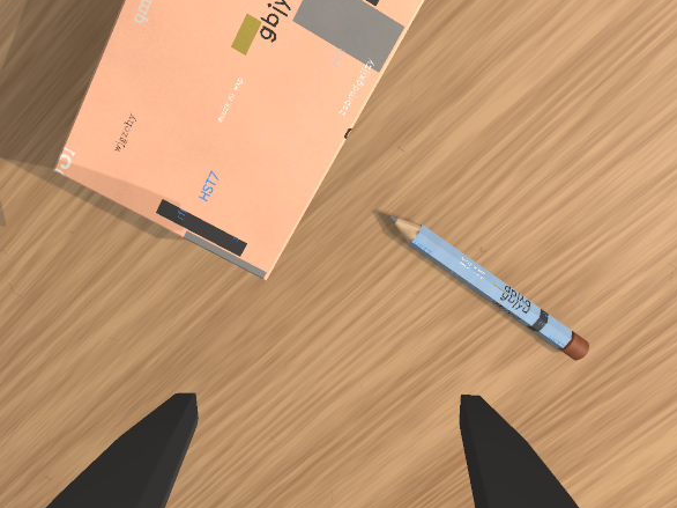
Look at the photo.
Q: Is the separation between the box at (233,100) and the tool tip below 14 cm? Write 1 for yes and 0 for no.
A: 1
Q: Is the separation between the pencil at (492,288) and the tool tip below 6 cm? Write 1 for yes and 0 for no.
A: 0
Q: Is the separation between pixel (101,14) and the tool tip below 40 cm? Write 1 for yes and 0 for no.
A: 1
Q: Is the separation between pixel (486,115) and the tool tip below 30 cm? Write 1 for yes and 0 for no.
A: 1
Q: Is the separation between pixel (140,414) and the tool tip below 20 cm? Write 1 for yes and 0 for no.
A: 1
